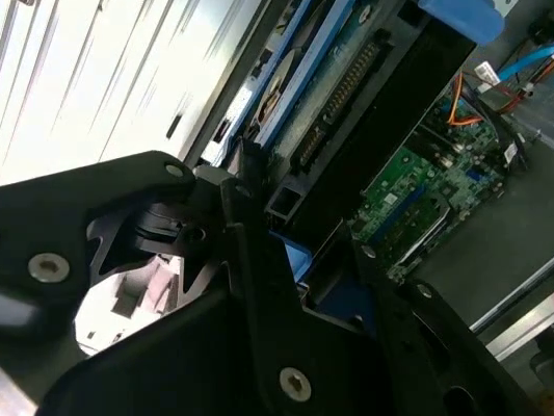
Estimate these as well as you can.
> Pixel (406, 380) is it farther from camera than pixel (475, 136)?
no
> Say the depth of pixel (350, 366).
8.1 centimetres
> Is pixel (103, 138) more distant from the camera than 120 centimetres?
no
> distance camera pixel (66, 316)
6.4 centimetres
> Distance from camera to pixel (355, 338): does it exceed 7 centimetres?
yes
> Has pixel (217, 408) got more than 9.3 centimetres of space between it and the camera?
no
